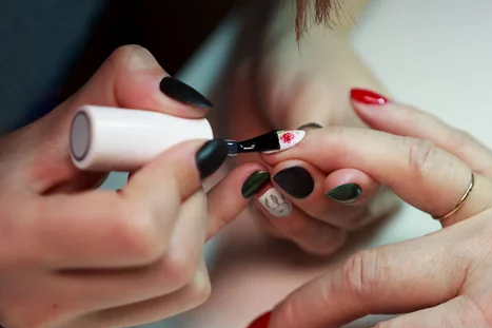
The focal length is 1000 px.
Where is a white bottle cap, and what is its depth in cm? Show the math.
Position in the image: (128, 136)
Opposite edges: (71, 142), (211, 129)
Apparent size = √((211 − 71)² + (142 − 129)²) = 141 px
Physical size ≈ 3.9 cm
Distance = focal length × physical size / apparent size = 1000 × 3.9 / 141 = 27.7 cm
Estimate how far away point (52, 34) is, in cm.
33.8
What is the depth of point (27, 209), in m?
0.267
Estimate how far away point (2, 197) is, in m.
0.274
